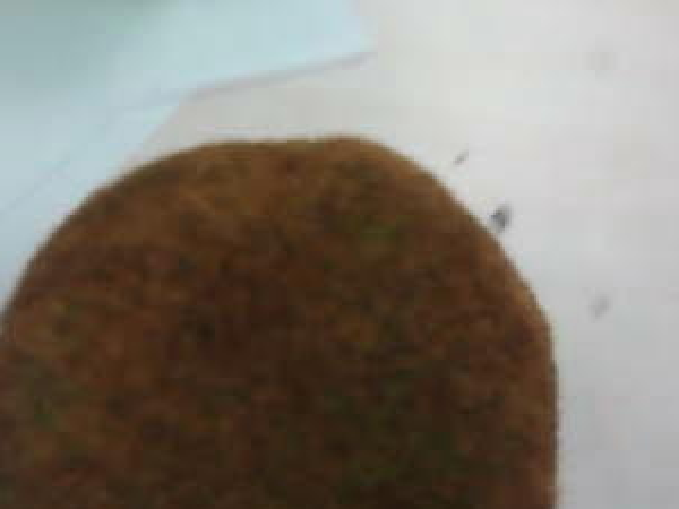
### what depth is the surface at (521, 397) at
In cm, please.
8.9 cm

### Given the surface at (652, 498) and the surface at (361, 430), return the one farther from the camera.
the surface at (652, 498)

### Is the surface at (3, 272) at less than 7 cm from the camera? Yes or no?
no

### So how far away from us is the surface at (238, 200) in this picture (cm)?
8.8 cm

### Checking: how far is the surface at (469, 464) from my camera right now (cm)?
8.4 cm

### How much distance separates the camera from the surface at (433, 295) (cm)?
8.9 cm

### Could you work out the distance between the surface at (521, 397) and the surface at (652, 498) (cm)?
10.1 cm

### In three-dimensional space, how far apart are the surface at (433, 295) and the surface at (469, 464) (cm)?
1.4 cm

